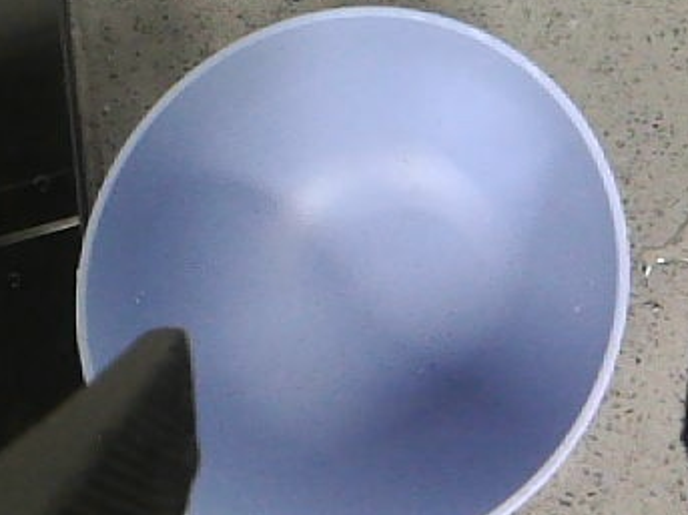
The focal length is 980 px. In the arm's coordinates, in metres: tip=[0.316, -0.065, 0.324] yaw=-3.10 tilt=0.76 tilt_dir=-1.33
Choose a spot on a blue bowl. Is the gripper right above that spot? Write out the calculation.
Blue bowl: pixel (368, 205)
Spot straight below the gripper: (563, 457)
Gap right in the image ≈ -0.064 m
Gap up in the image ≈ 0.087 m
Image right, in the arm's axes = (cos(yaw), sin(yaw)) = (cos(-3.10), sin(-3.10)) = (-0.999, -0.042)
Image up, in the arm's axes = (-sin(yaw), cos(yaw)) = (0.042, -0.999)
Move = gap right × image right + gap up × image up = -0.064 × (-0.999, -0.042) + 0.087 × (0.042, -0.999) = (0.068, -0.084) m
Target = tip + move = (0.316, -0.065) + (0.068, -0.084) = (0.384, -0.149) m
Distance to move = √(0.068² + (-0.084)²) = 0.108 m
Lined up (within 0.02 m)? 0.108 ≥ 0.02, so no
